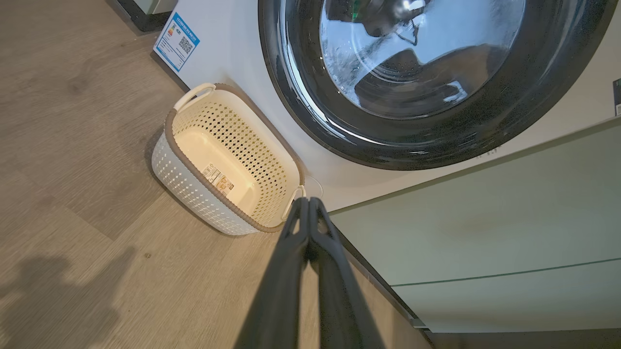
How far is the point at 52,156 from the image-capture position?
35.0 cm

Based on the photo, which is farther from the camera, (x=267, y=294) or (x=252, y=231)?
(x=252, y=231)

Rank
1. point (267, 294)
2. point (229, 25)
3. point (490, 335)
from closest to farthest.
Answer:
point (267, 294)
point (229, 25)
point (490, 335)

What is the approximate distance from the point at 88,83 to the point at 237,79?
277mm

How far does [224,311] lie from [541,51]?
670 millimetres

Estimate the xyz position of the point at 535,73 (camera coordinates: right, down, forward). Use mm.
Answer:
(317, -134, 316)

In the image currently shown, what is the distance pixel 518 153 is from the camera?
414mm

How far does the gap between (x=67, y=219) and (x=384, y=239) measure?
0.684 meters

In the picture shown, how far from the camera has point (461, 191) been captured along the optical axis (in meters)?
0.502

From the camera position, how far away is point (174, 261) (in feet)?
1.387

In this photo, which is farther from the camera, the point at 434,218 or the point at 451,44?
the point at 434,218

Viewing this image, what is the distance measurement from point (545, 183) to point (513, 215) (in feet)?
0.336

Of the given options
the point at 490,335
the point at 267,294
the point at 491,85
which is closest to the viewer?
the point at 267,294

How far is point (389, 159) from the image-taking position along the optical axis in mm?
461

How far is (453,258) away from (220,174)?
65.8cm

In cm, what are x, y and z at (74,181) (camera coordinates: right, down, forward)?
(-37.2, 2.0, 35.9)

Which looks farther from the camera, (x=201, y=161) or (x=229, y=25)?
(x=201, y=161)

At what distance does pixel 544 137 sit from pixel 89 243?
2.460 ft

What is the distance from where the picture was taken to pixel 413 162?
1.467ft

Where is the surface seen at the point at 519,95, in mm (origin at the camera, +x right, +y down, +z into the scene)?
(310, -109, 337)

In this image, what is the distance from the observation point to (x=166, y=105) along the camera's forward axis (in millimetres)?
526

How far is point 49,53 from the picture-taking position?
15.62 inches

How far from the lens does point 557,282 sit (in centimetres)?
58.3
